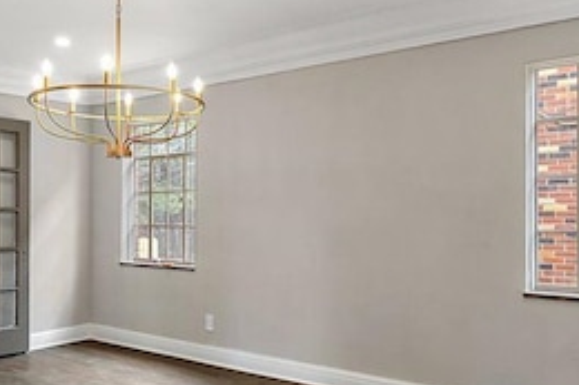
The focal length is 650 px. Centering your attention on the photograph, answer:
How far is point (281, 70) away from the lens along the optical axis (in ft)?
17.1

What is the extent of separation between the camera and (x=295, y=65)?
5112 millimetres

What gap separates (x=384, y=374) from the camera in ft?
15.0

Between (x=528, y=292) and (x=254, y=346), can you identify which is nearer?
(x=528, y=292)

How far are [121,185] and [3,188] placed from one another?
1.11m

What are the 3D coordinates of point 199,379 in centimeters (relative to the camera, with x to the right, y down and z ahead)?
(-73, 149, 506)

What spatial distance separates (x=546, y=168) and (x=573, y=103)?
406mm

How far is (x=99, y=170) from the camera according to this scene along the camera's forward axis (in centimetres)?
663

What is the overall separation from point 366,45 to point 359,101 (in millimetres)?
394

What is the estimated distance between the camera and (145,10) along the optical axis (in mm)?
4295

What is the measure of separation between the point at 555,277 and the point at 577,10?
1.57m

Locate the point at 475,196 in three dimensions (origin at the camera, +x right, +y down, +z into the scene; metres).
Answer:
(1.17, 0.03, 4.22)

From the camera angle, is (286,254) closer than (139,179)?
Yes

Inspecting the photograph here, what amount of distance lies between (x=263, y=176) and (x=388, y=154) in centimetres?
115

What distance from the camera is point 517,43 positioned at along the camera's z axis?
411 cm

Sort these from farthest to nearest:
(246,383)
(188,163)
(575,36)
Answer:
(188,163) → (246,383) → (575,36)

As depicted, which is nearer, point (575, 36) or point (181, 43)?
point (575, 36)

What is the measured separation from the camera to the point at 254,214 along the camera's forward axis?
534 cm

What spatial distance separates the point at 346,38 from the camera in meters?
4.75

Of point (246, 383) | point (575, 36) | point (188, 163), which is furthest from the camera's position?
point (188, 163)

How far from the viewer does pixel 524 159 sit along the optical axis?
4.06 meters

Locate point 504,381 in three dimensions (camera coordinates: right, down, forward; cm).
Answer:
(132, 118, 409)

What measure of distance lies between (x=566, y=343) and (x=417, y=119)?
5.54 feet
